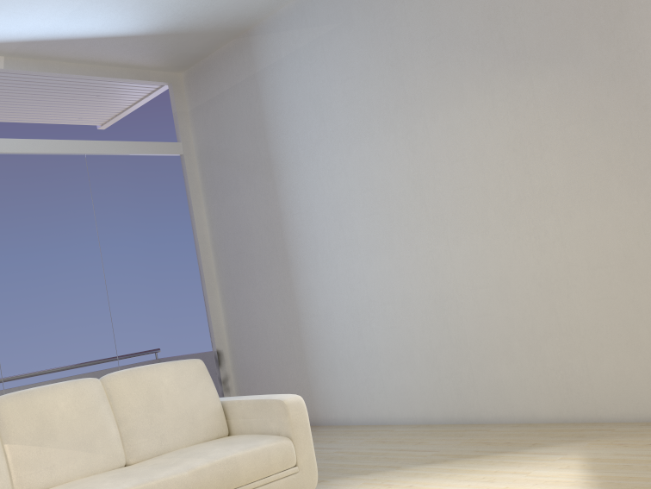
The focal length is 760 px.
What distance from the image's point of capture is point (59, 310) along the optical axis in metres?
6.57

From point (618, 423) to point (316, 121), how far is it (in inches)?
132

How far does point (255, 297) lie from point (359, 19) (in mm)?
2721

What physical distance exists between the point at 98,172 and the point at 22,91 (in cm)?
114

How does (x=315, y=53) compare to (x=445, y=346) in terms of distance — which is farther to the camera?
(x=315, y=53)

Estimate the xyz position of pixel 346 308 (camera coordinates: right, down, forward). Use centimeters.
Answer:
(17, 52, 627)

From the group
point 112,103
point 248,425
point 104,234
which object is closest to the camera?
point 248,425

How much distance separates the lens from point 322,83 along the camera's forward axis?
6.29m

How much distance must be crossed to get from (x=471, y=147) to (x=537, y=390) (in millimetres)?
1696

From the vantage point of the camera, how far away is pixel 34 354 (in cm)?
636

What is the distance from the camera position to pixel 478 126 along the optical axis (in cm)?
518

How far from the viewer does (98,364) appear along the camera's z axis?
671 centimetres

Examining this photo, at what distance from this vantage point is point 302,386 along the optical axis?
22.2 feet

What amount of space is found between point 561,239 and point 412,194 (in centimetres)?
127

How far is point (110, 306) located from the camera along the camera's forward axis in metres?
6.88

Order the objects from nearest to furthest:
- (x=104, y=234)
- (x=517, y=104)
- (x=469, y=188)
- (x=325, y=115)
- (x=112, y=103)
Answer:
(x=517, y=104) < (x=469, y=188) < (x=325, y=115) < (x=104, y=234) < (x=112, y=103)

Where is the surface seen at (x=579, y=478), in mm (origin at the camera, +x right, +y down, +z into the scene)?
(1194, 1099, 3542)

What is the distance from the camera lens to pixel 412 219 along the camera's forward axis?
5.68 m

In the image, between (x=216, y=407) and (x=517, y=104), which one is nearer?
(x=216, y=407)

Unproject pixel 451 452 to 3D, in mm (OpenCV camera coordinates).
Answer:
(768, 1264, 4604)

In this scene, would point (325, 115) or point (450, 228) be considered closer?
point (450, 228)

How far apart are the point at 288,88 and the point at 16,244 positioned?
2622 millimetres

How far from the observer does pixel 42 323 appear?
645cm
